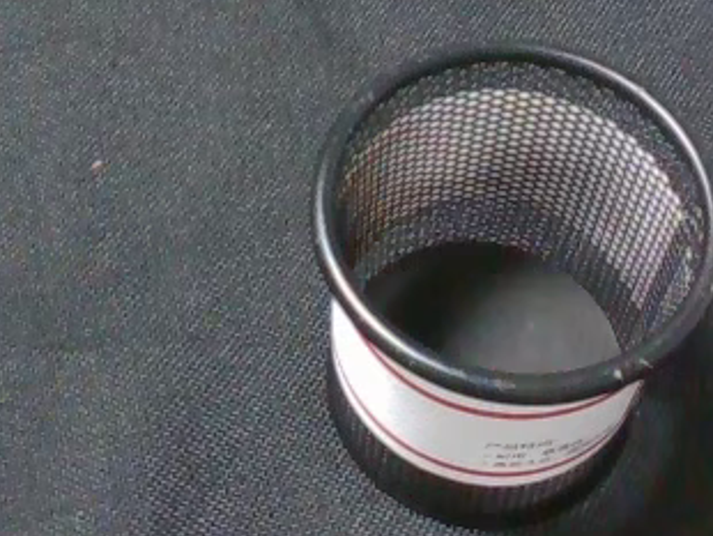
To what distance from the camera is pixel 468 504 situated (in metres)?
0.341

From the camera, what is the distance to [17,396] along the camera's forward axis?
1.222ft

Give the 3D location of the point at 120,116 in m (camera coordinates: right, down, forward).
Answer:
(-0.071, -0.046, 0.418)

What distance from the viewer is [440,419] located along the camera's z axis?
0.982 ft

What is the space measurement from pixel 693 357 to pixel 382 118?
119 millimetres

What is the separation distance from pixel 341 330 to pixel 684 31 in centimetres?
17.7

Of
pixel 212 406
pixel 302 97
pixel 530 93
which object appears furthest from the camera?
pixel 302 97

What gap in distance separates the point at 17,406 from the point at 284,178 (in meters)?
0.100

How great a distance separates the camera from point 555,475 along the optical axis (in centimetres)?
32.8

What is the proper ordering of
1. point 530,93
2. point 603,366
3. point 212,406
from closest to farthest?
point 603,366, point 530,93, point 212,406

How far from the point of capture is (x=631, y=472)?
0.363 m

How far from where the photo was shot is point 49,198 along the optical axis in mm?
403

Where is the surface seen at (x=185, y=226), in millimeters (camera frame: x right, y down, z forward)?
(-49, -12, 399)

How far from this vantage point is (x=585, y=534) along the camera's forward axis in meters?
0.355

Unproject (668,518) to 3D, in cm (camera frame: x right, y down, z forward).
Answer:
(7.7, 6.2, 35.7)

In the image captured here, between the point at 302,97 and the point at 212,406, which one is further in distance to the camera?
the point at 302,97

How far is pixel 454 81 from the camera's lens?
0.319m

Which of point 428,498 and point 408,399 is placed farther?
point 428,498

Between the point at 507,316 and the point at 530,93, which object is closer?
the point at 530,93

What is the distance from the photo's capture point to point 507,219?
1.229 ft

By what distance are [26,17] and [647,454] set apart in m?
0.230

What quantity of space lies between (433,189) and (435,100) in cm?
3.9

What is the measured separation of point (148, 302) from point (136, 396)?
2.8 centimetres
